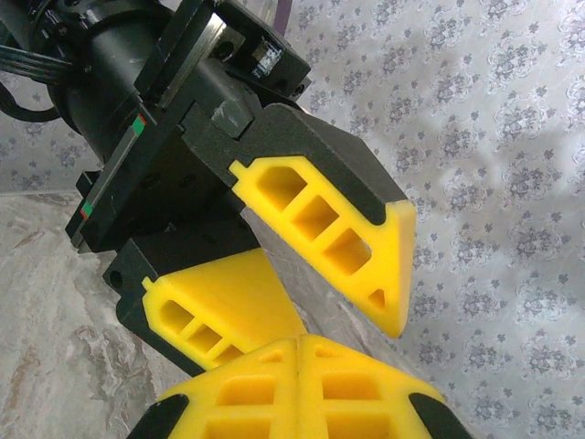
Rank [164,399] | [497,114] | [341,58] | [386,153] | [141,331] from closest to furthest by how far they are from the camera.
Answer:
[164,399] → [141,331] → [497,114] → [386,153] → [341,58]

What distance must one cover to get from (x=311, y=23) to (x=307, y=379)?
777mm

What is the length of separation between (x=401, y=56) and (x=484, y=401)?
0.57m

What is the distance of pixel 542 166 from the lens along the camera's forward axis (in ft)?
1.56

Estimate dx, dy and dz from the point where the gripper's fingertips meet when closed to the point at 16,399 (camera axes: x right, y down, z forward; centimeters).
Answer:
(-28.4, 14.8, 26.8)

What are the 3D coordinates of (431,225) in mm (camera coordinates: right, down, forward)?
(224, 10, 579)

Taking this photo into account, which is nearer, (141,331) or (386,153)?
(141,331)

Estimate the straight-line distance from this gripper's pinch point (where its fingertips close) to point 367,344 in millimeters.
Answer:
583

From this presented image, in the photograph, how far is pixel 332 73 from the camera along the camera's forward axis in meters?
0.69

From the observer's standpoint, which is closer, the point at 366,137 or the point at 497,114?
the point at 497,114

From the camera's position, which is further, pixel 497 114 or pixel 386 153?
pixel 386 153

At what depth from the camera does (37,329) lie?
42.5 centimetres

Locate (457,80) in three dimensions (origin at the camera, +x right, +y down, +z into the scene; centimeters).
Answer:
(24.9, -21.2, 54.0)

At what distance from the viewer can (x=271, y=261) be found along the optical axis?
719mm

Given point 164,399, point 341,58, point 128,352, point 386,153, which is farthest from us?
point 341,58

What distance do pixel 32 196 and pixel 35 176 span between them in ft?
0.23

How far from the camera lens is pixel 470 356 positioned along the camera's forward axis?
54.9 centimetres

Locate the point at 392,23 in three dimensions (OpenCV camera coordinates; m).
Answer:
(0.167, -0.333, 0.602)

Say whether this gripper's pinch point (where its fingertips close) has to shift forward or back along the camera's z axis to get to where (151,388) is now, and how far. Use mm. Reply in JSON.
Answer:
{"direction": "forward", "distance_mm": 330}

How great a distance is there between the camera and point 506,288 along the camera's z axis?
1.681 ft

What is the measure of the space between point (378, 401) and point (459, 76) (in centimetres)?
58.6

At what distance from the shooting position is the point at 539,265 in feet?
1.59

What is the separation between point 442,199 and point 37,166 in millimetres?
709

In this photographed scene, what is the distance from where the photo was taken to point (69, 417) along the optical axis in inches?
14.44

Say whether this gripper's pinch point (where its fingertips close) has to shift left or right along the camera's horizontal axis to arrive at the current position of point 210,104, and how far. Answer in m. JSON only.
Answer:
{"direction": "left", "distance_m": 0.022}

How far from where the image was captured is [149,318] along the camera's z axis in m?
0.11

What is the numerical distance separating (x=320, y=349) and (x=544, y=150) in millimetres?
525
